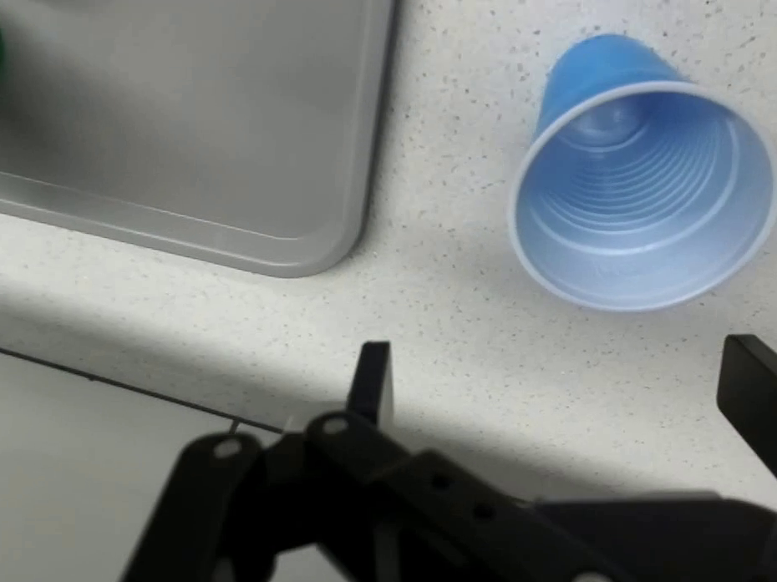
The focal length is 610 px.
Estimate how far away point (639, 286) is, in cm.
24.7
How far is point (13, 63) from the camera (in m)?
0.331
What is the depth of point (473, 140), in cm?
33.0
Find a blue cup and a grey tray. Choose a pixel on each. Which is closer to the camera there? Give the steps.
Blue cup: at (646, 194), depth ≈ 28.0 cm
Grey tray: at (166, 130), depth ≈ 34.7 cm
Comparison: 28.0 < 34.7
Closer: blue cup
